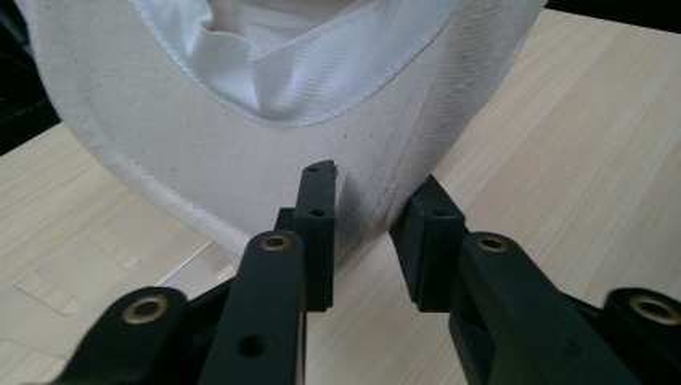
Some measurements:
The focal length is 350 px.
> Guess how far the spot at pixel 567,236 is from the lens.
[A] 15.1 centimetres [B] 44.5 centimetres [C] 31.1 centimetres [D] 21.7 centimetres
[D]
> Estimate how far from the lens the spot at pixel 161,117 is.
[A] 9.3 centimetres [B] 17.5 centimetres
[B]
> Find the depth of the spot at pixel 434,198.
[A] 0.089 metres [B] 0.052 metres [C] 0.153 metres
[A]
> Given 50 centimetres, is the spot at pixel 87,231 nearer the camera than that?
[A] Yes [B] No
[A]
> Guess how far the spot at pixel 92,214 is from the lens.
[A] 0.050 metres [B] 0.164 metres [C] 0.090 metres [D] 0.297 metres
[D]
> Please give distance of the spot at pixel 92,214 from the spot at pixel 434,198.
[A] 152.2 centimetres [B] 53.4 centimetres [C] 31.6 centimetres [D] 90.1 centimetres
[C]
